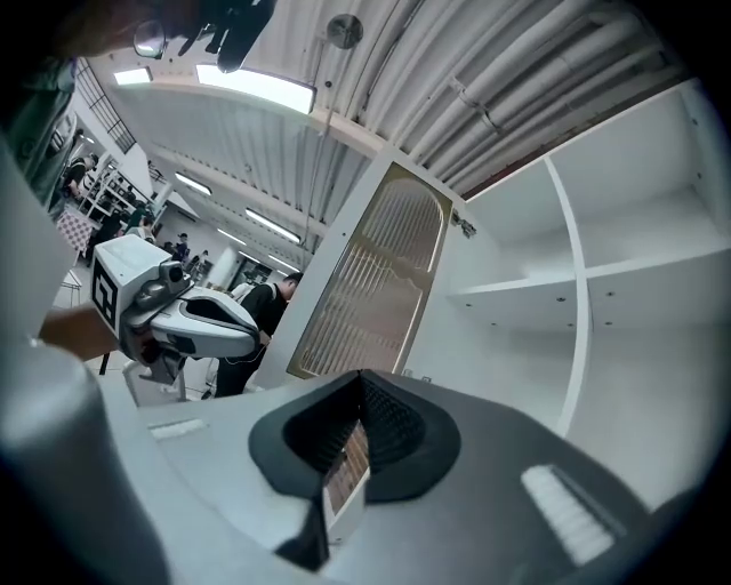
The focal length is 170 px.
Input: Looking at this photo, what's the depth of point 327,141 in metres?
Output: 1.48 m.
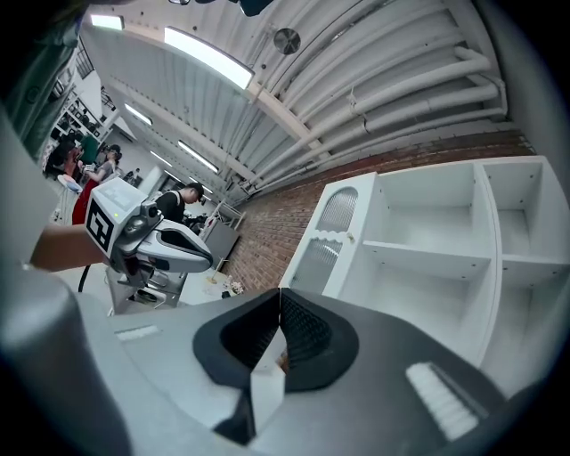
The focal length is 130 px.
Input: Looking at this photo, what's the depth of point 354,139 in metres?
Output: 1.02 m.
